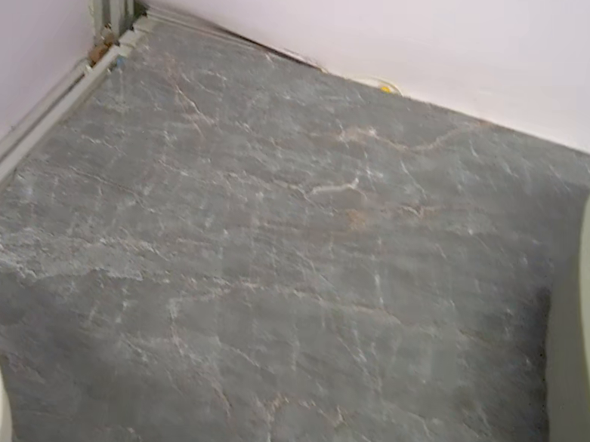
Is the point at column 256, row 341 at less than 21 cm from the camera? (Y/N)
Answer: N
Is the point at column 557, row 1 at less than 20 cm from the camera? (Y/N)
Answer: N
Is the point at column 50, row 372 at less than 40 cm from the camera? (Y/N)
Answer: Y
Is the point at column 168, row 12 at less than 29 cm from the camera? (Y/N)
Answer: N
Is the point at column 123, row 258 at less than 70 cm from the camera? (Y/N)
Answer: Y
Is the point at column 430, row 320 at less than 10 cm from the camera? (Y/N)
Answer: N
